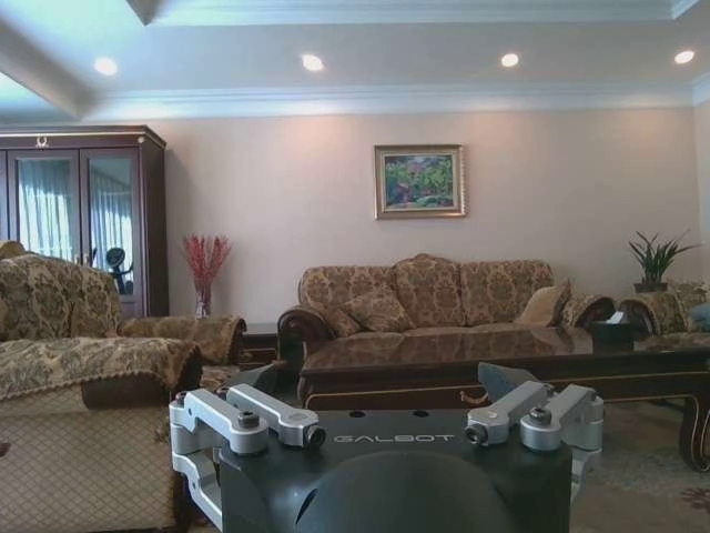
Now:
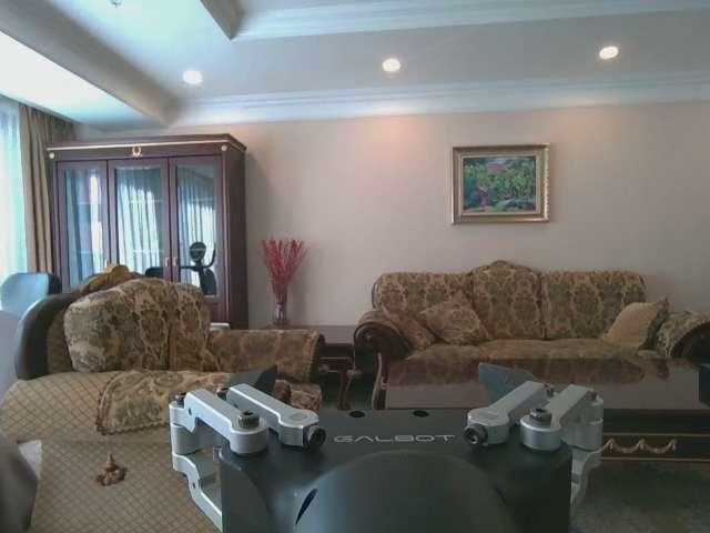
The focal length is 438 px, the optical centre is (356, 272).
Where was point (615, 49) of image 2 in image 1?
[515, 57]
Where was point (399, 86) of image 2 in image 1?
[321, 85]
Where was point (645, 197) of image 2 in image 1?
[549, 193]
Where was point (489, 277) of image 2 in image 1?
[412, 268]
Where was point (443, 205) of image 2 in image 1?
[366, 202]
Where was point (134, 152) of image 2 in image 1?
[39, 143]
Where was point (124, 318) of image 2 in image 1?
[14, 287]
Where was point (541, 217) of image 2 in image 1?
[459, 212]
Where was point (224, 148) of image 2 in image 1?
[141, 140]
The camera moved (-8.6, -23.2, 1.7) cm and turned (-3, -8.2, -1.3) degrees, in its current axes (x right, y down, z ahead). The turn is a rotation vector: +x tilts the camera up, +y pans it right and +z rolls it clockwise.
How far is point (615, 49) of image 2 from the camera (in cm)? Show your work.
Match in image 1: (515, 57)
Lens distortion: small
With the camera's turn undone = (515, 57) rotated by (3, 8.2, 1.3) degrees = (602, 17)
Parallax in y = 17 - 49 = -32 px
Pixels from centre = 17 - 272 = -255 px
Depth = (focal length × move down - pixels from centre × move ahead) / parallax = (438 × (-23.2) - (-255) × 1.7) / (-32) = (-10161.6 - (-433.5)) / (-32) = -9728.1 / (-32) = 304.0 cm
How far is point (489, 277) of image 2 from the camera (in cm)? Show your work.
Match in image 1: (412, 268)
Lens distortion: small
With the camera's turn undone = (412, 268) rotated by (3, 8.2, 1.3) degrees = (478, 247)
Parallax in y = 247 - 277 = -30 px
Pixels from centre = 247 - 272 = -25 px
Depth = (focal length × move down - pixels from centre × move ahead) / parallax = (438 × (-23.2) - (-25) × 1.7) / (-30) = (-10161.6 - (-42.5)) / (-30) = -10119.1 / (-30) = 337.3 cm
